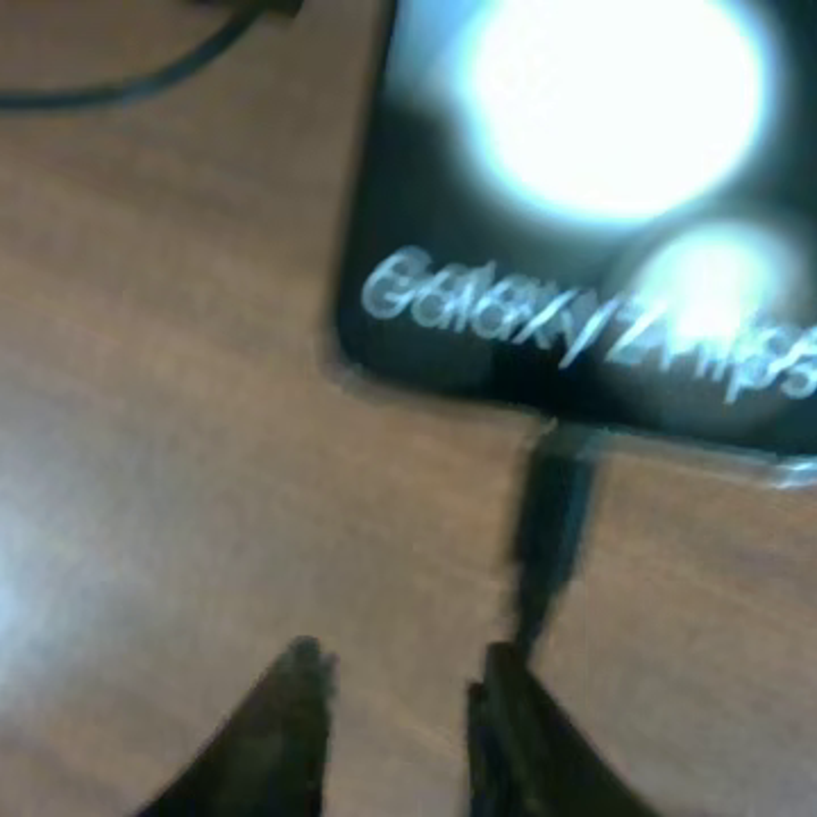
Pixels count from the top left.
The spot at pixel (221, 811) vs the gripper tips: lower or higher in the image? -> lower
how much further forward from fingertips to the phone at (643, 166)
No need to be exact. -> 24 millimetres
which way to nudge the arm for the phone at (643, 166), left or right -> right
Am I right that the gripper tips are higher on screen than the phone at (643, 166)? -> no
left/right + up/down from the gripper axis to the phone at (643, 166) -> right by 30 millimetres / up by 60 millimetres
